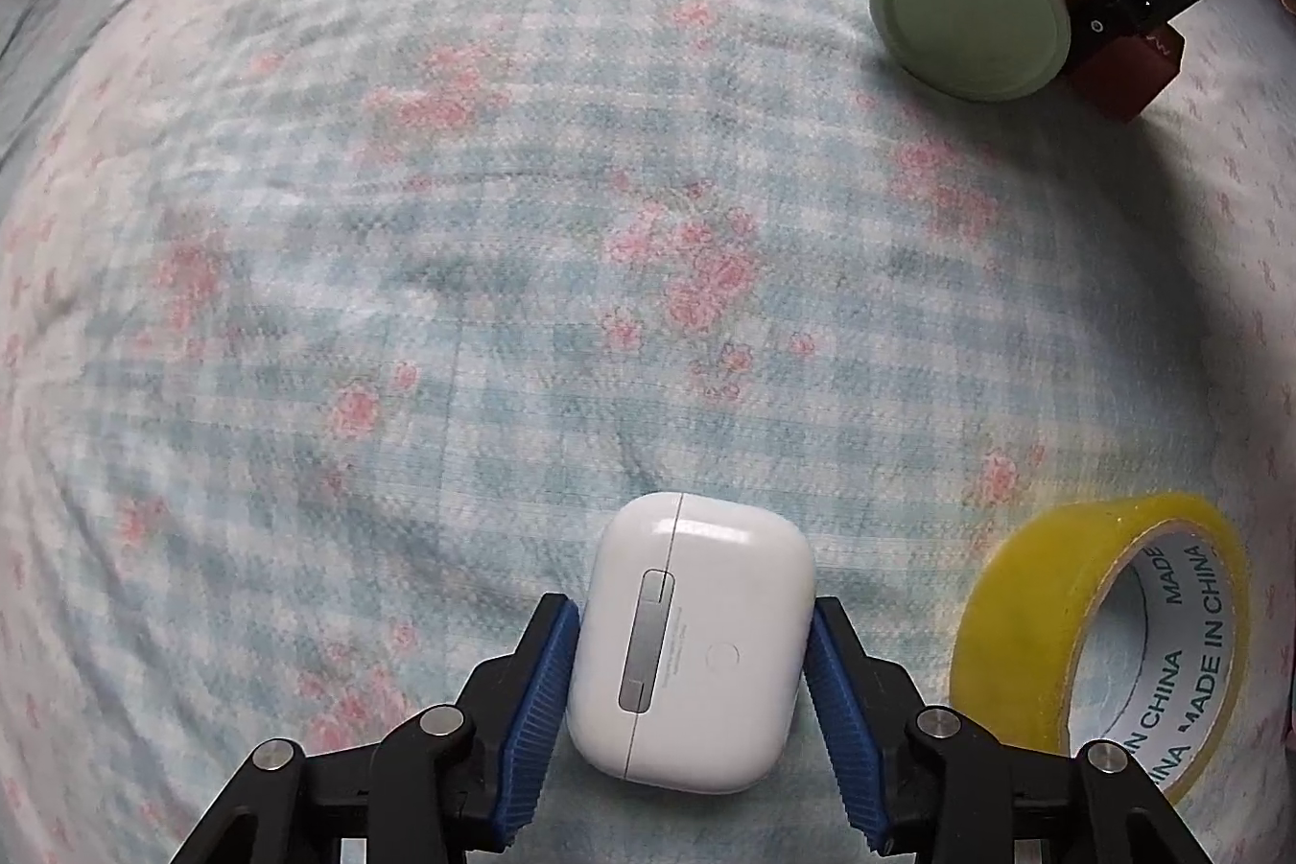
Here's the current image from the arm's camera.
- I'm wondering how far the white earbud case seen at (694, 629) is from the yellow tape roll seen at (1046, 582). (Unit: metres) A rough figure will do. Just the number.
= 0.09
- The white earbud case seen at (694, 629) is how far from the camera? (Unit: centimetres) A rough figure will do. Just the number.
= 10
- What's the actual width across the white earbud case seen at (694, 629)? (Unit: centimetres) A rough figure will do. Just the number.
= 4
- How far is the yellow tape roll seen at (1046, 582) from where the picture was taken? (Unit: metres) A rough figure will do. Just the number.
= 0.12
